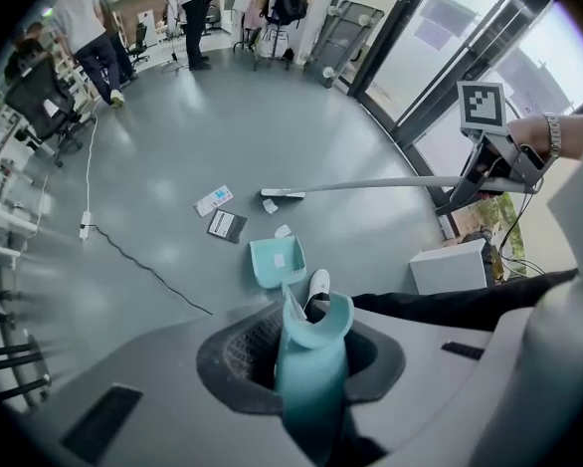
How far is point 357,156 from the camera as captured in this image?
3.466ft

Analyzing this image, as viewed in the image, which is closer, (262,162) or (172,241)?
(172,241)

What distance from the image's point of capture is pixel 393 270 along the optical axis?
879mm

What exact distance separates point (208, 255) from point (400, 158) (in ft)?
5.876

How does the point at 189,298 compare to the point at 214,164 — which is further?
the point at 214,164

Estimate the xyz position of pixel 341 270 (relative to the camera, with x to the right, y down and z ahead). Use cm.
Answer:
(28.4, 21.1, 81.4)

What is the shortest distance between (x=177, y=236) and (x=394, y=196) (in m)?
1.498

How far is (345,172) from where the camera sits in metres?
0.987

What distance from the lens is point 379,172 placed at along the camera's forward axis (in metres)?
1.065

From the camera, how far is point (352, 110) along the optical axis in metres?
1.244

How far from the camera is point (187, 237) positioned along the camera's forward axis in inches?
27.59

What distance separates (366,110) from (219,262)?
6.714 feet

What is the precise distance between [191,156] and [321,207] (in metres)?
0.894

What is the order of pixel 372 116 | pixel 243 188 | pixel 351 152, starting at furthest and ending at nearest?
pixel 372 116, pixel 351 152, pixel 243 188

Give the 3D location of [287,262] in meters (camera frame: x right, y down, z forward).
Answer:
(-0.023, 0.145, 0.746)

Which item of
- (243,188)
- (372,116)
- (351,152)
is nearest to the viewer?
(243,188)

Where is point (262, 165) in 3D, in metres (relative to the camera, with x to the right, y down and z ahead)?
(-0.184, -0.419, 0.875)

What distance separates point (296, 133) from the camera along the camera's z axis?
3.264 ft

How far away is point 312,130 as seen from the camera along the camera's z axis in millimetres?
1034

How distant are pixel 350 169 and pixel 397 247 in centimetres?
65.9

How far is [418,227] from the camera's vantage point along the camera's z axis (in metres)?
1.019

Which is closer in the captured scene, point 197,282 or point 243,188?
point 197,282

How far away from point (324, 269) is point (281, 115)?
3.952 feet
